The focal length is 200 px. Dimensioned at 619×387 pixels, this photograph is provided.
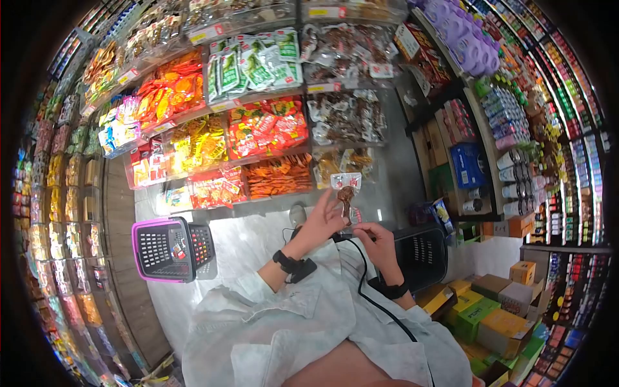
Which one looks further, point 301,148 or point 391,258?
point 301,148

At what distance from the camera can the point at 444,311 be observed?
1115 mm

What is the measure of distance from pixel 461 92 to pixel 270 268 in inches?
53.83

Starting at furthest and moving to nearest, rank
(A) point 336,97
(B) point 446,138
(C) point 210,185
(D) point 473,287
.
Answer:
(D) point 473,287
(B) point 446,138
(C) point 210,185
(A) point 336,97

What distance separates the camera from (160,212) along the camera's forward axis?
0.820 m

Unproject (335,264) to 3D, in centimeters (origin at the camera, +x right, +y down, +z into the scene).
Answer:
(4.9, 17.1, 48.5)

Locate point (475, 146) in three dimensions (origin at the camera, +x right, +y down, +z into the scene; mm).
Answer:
(995, -321, 909)

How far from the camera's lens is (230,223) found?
1.457 metres

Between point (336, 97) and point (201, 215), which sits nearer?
point (336, 97)

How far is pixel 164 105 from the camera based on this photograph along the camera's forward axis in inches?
17.75

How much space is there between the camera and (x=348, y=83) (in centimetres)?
53.1

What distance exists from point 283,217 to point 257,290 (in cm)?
109.6

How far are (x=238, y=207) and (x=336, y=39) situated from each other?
137.3 cm

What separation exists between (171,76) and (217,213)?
121.5cm

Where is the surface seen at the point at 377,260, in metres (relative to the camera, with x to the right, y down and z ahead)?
(0.142, 0.144, 0.427)

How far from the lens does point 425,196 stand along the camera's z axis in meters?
1.479

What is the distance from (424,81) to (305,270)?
1.325 meters

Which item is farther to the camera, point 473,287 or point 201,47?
point 473,287

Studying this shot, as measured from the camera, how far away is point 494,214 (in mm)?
737

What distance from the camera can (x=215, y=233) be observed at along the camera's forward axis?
1.434 m

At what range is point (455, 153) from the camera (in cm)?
100.4

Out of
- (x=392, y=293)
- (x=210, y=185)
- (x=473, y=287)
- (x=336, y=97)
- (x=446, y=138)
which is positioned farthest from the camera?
(x=473, y=287)

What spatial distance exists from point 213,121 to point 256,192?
1.201 ft
